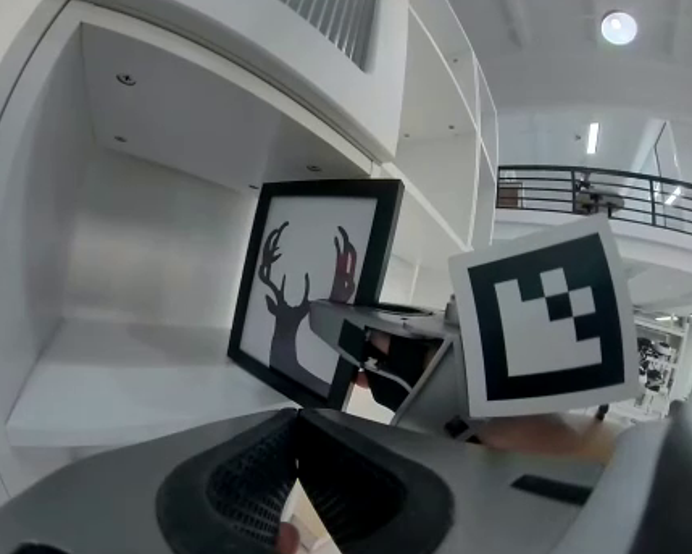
**What's the range from the camera to pixel <266, 415>, in inches?**
roughly 4 inches

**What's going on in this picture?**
A close-up gripper view shows a black-framed picture of a deer by a white shelf, with another gripper and a square black-and-white marker next to it.

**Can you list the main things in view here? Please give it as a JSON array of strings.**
["white shelving unit", "black-framed deer picture", "square black-and-white marker", "gripper with black fingertips", "second gripper", "dark railing", "ceiling lights"]

**Guess how far pixel <362, 249> is from the lens. Answer in inches.**
roughly 7 inches

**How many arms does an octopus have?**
Eight arms

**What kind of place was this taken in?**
It is a bright indoor space with white shelving and a railed upper level.

**How far is the shelf located at <99, 391> from where the picture was taken, in inches?**
roughly 4 inches

